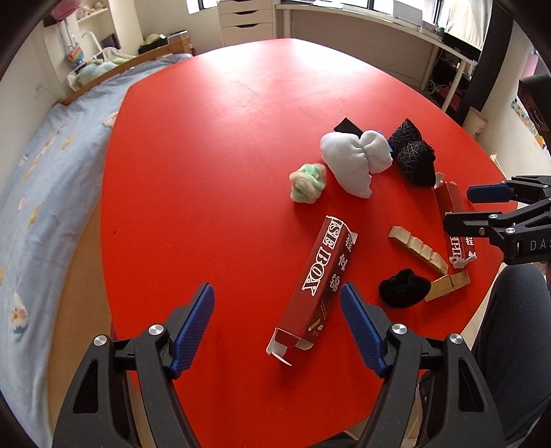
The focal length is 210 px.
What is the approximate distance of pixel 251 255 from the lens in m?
0.14

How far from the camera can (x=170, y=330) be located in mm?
71

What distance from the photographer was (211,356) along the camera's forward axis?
10.9cm

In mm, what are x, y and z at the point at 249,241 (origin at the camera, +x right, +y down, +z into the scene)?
(-19, 5, 144)

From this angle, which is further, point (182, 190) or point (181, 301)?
point (182, 190)

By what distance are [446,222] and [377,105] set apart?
20.0 centimetres

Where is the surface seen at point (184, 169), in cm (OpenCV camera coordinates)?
(-8.8, -6.1, 18.0)

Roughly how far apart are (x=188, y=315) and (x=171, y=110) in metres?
0.29

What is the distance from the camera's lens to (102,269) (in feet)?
0.44

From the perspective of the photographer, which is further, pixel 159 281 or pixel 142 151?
pixel 142 151

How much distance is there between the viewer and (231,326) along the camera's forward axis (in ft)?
0.39

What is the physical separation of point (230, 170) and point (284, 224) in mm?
71

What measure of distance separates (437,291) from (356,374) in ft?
0.25

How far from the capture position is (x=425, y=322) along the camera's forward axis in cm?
11.1

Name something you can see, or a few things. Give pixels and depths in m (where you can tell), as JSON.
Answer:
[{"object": "bed", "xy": [44, 193]}, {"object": "small black ball", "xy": [402, 287], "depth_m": 0.104}, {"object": "red table", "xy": [214, 145], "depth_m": 0.193}]

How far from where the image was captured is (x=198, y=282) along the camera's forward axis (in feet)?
0.43

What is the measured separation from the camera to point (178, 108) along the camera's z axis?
0.794 feet
